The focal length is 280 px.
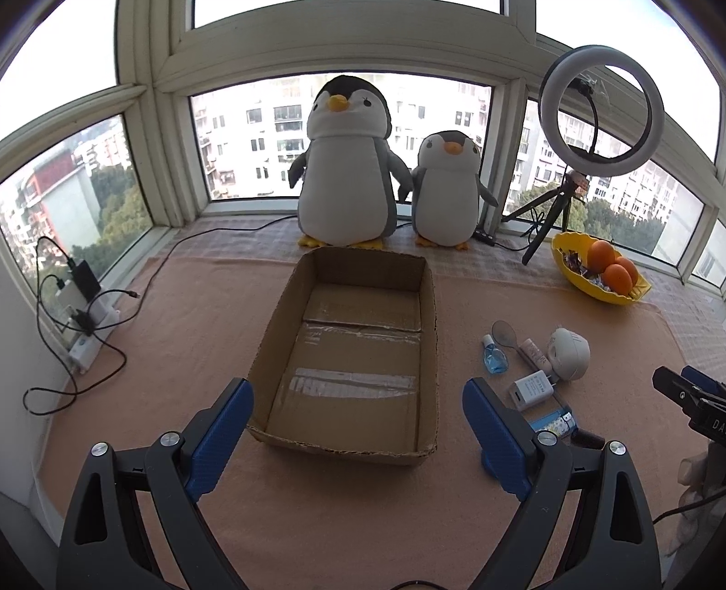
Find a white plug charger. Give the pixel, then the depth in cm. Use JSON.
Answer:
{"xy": [532, 390], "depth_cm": 26.7}

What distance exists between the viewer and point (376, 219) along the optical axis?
467mm

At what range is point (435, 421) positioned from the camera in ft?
0.694

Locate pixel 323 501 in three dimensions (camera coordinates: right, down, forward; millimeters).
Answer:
(-36, 189, 207)

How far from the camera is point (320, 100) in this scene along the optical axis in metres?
0.365

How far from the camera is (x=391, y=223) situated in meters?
0.487

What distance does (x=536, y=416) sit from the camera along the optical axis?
26.4 cm

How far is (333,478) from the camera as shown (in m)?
0.225

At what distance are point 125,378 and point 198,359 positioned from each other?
0.128 m

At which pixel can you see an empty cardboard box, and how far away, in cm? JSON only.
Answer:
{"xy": [354, 359], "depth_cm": 32.2}

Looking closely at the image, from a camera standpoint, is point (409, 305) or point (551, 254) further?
point (551, 254)

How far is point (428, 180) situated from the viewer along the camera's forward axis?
0.438 meters

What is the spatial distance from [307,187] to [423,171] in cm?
19.8

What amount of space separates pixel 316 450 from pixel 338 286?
251 millimetres

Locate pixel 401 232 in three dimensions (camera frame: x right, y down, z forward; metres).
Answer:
(0.076, -0.125, 0.545)

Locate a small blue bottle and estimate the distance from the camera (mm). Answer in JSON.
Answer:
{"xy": [493, 359], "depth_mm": 309}

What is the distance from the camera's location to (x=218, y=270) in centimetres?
44.6

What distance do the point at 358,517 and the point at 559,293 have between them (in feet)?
1.551

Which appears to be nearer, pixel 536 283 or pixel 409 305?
pixel 409 305

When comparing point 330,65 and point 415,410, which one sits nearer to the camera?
point 415,410
